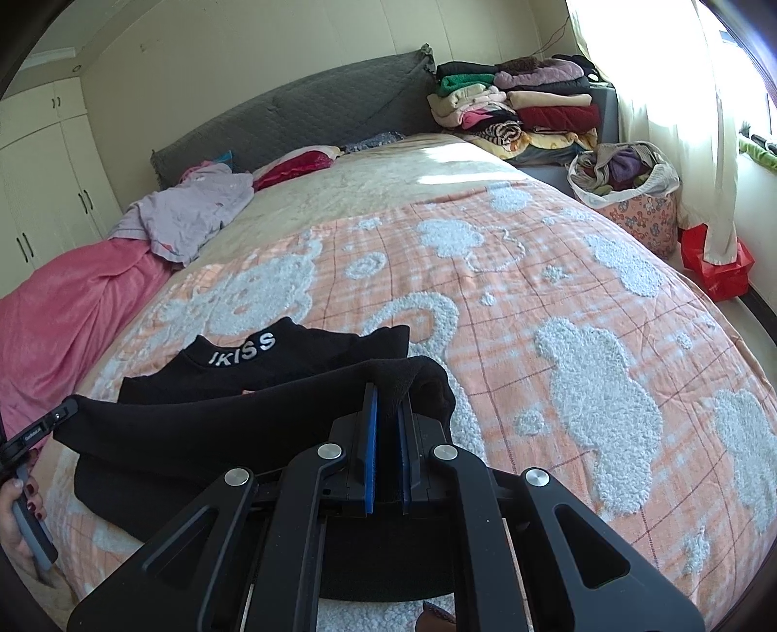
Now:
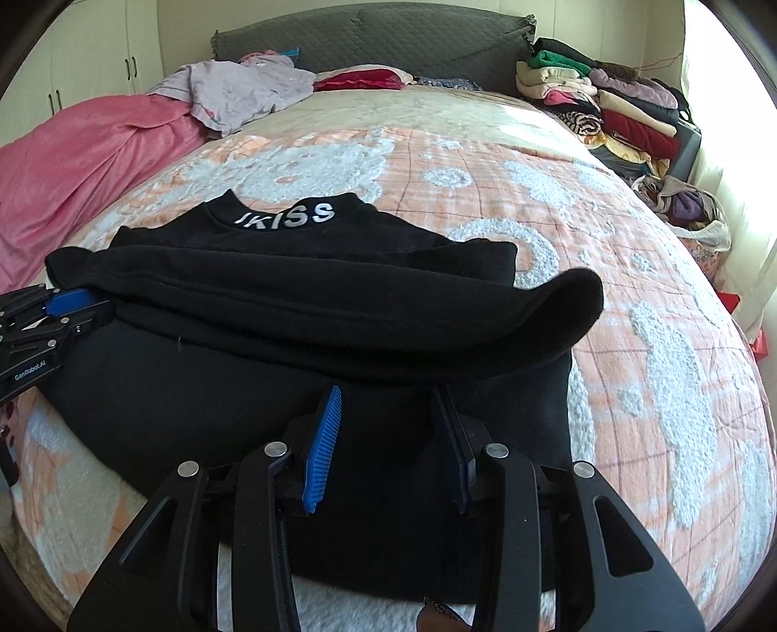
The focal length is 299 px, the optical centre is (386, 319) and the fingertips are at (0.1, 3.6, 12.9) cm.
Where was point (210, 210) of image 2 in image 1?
[189, 356]
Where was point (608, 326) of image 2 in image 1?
[507, 360]
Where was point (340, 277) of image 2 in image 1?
[270, 403]
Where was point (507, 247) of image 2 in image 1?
[399, 332]
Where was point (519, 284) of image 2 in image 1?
[421, 353]
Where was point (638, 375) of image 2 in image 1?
[539, 396]
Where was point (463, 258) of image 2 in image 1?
[367, 351]
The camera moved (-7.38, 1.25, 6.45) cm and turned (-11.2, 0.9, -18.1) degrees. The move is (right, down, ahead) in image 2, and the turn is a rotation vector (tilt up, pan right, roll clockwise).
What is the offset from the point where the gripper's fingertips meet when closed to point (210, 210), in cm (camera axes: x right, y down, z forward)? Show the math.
Match in image 1: (189, 356)
Lens distortion: too large to triangulate
Depth ≈ 24.1 cm
Right of the camera ≈ -17.2 cm
Down from the camera ≈ -10.6 cm
Offset = (right, down, depth) - fingertips = (-17.2, -10.6, 24.1) - (0.1, 3.6, 12.9) = (-17.3, -14.2, 11.2) cm
Is that point where the fingertips would close? no
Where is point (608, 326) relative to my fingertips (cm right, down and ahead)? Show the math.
Match in image 1: (507, 360)
Lens distortion: too large to triangulate
Depth ≈ 17.3 cm
Right of the camera ≈ 16.1 cm
Down from the camera ≈ 0.5 cm
Offset = (right, down, depth) - fingertips = (16.1, 0.5, 17.3) - (0.1, 3.6, 12.9) = (16.0, -3.1, 4.4) cm
Is that point where the fingertips would close? no
